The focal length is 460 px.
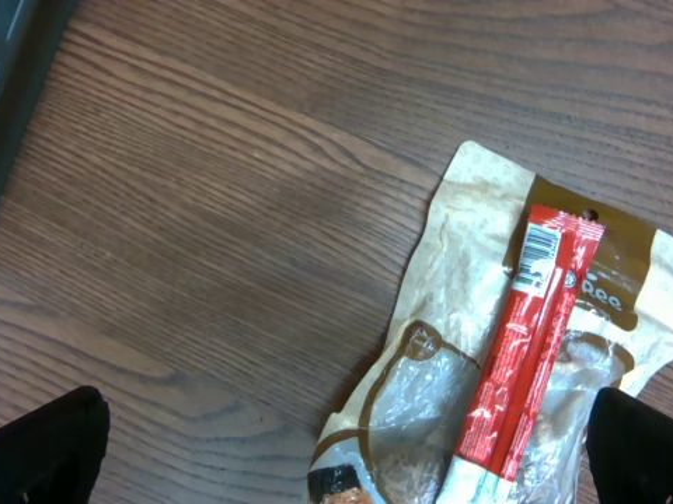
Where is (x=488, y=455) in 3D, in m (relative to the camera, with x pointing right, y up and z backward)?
(0.071, -0.094, -0.208)

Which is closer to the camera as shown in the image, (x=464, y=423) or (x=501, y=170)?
(x=464, y=423)

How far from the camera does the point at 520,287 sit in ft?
0.702

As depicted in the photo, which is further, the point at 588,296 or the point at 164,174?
the point at 164,174

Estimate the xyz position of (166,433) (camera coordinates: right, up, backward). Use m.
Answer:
(-0.099, -0.106, -0.264)

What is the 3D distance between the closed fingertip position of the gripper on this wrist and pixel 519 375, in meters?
0.145

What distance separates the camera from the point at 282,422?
0.258 metres

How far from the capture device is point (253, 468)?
260 mm

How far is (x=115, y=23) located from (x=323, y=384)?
24.4 centimetres

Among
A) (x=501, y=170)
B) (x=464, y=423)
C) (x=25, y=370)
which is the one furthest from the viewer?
(x=25, y=370)

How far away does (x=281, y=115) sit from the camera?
261 millimetres

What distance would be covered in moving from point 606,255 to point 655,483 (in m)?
0.186

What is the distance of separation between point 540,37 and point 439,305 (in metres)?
0.161

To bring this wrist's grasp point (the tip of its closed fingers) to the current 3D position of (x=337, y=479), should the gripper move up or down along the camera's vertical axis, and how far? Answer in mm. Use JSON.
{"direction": "down", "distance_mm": 82}

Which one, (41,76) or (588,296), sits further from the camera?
(41,76)

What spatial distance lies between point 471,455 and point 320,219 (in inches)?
5.63

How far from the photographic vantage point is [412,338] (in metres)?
0.239

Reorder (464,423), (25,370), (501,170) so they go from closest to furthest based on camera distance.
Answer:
1. (464,423)
2. (501,170)
3. (25,370)

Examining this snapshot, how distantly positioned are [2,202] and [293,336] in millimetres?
194

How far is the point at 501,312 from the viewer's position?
0.223 metres

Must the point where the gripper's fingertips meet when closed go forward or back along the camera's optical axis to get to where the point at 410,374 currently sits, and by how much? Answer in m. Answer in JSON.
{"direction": "forward", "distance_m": 0.141}

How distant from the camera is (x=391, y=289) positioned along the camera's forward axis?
254 mm

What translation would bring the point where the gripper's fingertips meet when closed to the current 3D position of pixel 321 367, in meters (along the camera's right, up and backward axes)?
(-0.009, -0.031, -0.162)

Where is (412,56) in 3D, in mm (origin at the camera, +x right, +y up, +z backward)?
(43, 110, -256)

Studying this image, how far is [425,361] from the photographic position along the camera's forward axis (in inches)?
9.25

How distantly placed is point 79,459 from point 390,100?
0.226 m

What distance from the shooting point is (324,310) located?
25.7 cm
